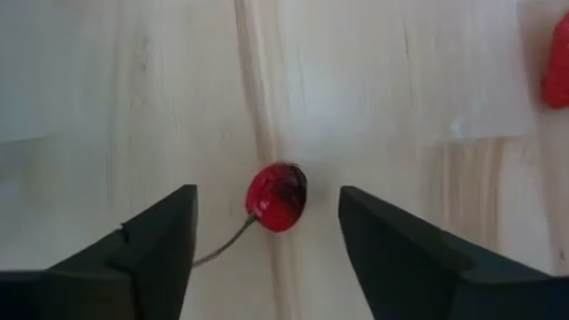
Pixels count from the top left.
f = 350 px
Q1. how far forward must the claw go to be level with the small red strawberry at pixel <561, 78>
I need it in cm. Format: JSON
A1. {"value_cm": 2.4}

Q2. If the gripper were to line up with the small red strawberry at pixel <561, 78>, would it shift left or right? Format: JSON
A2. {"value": "right"}

